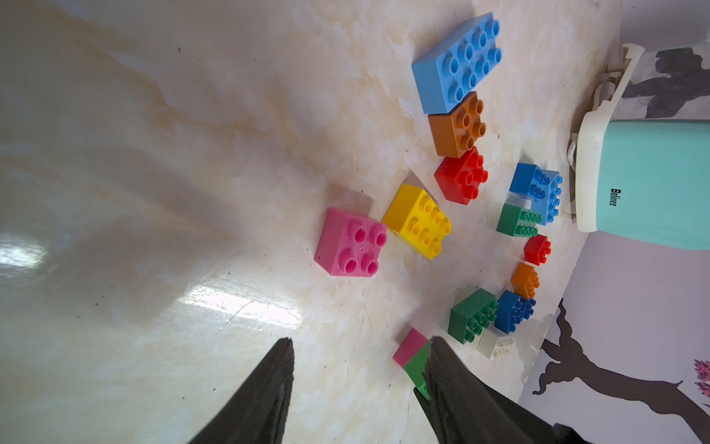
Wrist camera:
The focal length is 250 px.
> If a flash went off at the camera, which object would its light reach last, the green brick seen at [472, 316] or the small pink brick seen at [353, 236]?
the green brick
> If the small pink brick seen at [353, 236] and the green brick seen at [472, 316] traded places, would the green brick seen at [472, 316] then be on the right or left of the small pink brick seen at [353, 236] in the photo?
left
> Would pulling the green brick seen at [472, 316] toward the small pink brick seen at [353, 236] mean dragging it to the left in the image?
yes
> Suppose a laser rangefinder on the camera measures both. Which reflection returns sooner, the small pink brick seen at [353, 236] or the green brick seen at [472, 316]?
the small pink brick
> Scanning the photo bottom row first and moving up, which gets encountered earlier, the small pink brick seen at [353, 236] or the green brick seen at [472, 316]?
the green brick
